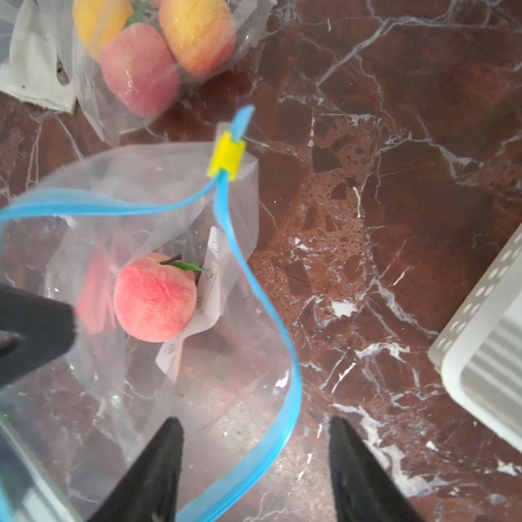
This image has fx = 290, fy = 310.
more remote of the peach @ <154, 299> and the dimpled yellow fruit @ <102, 17>: The dimpled yellow fruit.
gripper opening for the peach @ <154, 299>: 0.070 m.
the dimpled yellow fruit @ <102, 17>–the peach @ <154, 299> distance: 0.274 m.
